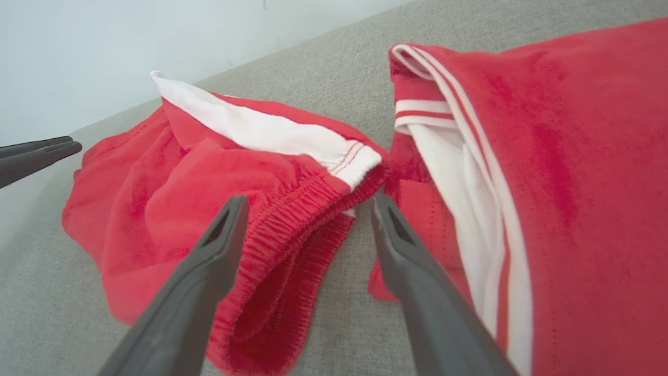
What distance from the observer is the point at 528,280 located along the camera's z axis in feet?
0.317

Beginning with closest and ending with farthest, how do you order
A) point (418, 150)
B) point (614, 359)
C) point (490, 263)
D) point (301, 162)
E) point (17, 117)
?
point (614, 359) < point (490, 263) < point (418, 150) < point (301, 162) < point (17, 117)

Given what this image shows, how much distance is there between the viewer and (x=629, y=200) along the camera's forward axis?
9.4 centimetres

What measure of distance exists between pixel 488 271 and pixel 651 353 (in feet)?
0.136

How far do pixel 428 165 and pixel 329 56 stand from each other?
0.164 metres

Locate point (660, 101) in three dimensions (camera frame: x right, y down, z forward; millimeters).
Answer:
(106, -28, 99)

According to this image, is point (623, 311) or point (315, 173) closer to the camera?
point (623, 311)

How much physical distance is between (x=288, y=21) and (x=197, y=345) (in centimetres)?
46.4

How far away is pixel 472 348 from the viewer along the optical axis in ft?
0.200

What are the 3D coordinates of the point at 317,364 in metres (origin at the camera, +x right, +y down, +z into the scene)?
(-0.007, 0.070, 0.126)

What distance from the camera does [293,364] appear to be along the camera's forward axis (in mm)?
127

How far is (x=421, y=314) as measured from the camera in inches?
2.77

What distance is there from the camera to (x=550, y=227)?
0.332ft

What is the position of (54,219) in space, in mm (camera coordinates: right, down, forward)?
(-279, 32, 291)

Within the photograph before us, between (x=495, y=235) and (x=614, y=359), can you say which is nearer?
(x=614, y=359)

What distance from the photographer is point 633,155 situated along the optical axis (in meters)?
0.097

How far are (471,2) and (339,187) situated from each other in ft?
0.601

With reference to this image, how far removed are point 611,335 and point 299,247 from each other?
0.360ft

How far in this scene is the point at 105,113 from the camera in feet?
2.116

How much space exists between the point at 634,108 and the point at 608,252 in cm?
5.0

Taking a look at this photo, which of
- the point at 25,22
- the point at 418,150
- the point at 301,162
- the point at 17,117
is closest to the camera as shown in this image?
the point at 418,150

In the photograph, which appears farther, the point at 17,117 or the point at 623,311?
the point at 17,117

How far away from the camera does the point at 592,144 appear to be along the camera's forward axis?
0.104 meters
